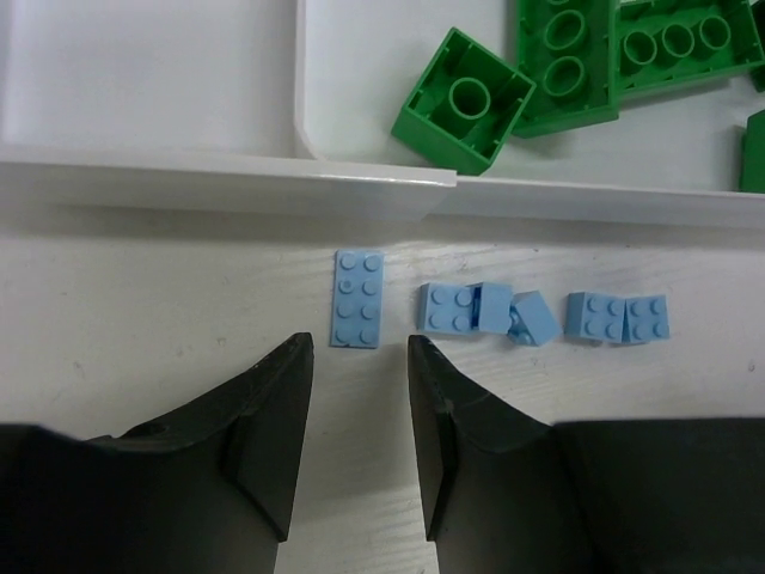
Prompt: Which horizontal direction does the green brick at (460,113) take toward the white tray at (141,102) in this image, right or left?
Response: Left

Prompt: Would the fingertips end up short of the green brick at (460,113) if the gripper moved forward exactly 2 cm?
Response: Yep

